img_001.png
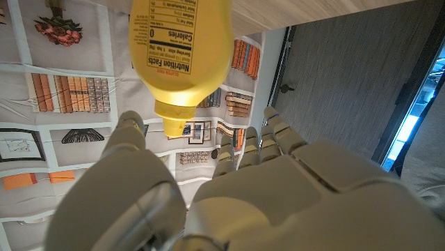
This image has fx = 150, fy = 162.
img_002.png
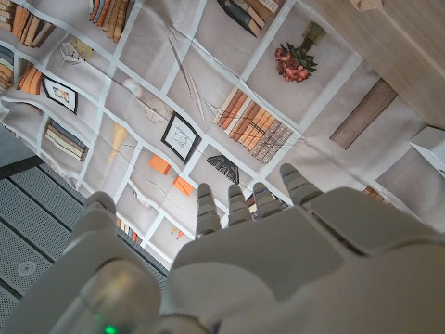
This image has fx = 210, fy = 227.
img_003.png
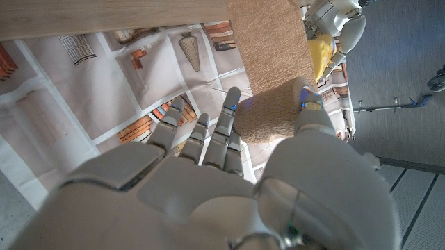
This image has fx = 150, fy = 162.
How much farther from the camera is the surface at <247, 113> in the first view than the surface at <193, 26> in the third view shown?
177 millimetres

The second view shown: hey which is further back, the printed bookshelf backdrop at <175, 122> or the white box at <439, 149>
The printed bookshelf backdrop

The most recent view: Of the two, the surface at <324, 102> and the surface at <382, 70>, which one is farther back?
The surface at <382, 70>

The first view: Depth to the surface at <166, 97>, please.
131 millimetres

